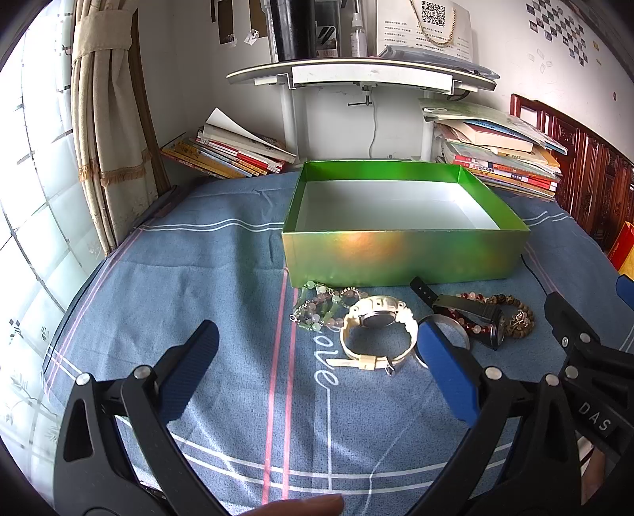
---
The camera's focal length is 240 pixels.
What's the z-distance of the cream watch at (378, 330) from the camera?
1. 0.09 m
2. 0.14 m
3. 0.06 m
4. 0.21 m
4
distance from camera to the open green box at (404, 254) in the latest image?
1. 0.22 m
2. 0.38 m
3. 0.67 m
1
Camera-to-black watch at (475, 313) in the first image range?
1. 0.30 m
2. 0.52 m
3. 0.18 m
3
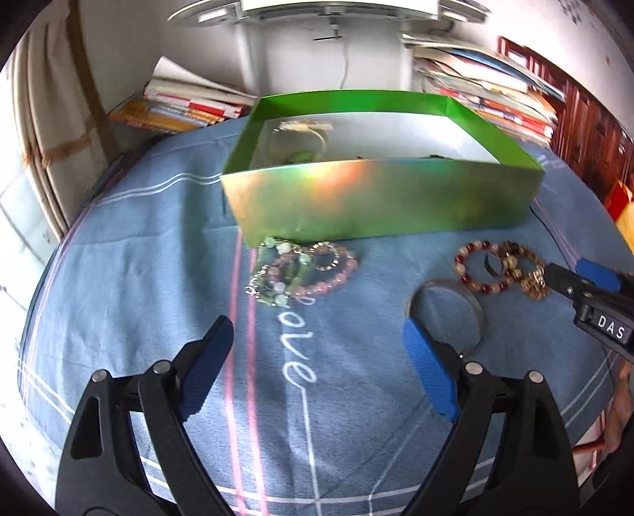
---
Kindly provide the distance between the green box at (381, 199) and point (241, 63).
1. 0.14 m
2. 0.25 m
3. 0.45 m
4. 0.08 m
3
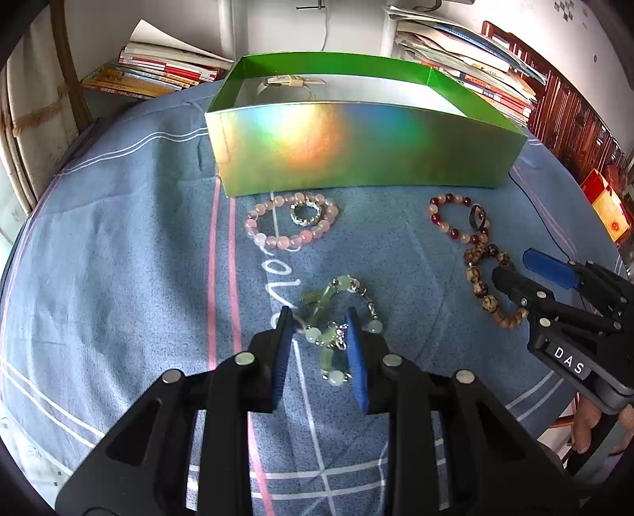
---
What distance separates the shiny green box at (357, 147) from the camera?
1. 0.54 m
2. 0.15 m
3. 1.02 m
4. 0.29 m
2
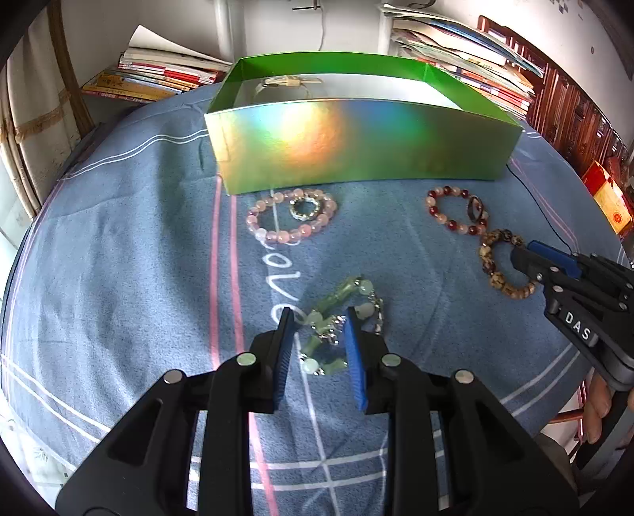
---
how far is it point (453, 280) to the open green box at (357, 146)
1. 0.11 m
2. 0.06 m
1
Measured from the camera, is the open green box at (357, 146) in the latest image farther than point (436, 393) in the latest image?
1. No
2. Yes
2
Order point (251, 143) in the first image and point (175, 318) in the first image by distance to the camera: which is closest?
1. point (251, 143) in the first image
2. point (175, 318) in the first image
2
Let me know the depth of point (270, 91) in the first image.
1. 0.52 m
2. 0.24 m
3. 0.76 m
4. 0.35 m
1
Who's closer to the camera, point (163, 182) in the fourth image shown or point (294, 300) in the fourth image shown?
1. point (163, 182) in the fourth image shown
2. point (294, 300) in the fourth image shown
2
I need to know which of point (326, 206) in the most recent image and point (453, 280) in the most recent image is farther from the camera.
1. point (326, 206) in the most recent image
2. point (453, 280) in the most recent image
1
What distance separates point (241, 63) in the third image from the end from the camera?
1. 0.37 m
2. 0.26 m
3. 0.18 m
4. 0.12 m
1
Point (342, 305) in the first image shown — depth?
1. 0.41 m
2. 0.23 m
2
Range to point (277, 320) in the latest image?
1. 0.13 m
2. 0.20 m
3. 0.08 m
1
